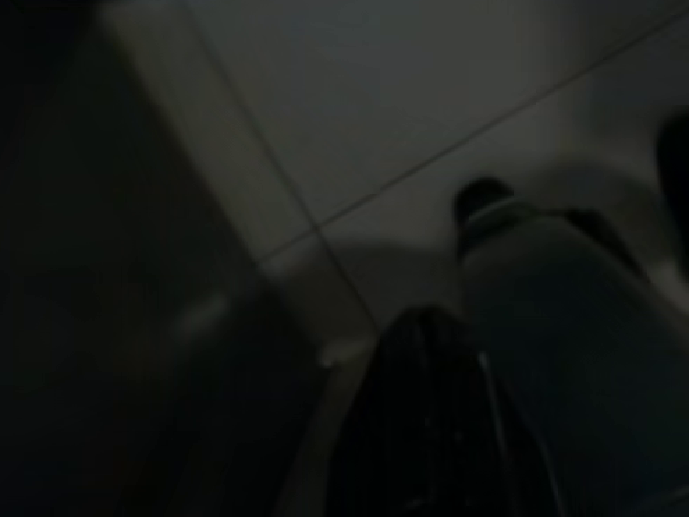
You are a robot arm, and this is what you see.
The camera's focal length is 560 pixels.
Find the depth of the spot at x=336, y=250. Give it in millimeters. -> 610 mm
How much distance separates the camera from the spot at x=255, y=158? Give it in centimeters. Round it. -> 59 cm
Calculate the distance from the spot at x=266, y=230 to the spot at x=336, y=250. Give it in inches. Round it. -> 3 in
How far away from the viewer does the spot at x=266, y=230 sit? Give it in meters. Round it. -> 0.60 m
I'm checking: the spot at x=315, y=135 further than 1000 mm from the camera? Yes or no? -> no
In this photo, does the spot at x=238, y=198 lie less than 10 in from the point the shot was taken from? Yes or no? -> no
